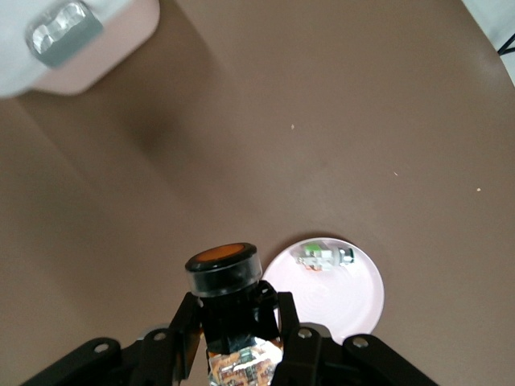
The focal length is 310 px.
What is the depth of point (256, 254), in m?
0.16
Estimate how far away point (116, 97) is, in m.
0.44
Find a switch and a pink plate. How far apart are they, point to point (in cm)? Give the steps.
Switch: at (223, 269), depth: about 14.5 cm
Pink plate: at (354, 310), depth: about 47.1 cm
Gap across the image: about 21.4 cm
Depth gap = 47.1 - 14.5 = 32.6 cm
Total distance = sqrt(gap across the image^2 + depth gap^2) = sqrt(21.4^2 + 32.6^2) = 39.0 cm
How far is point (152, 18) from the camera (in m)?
0.39
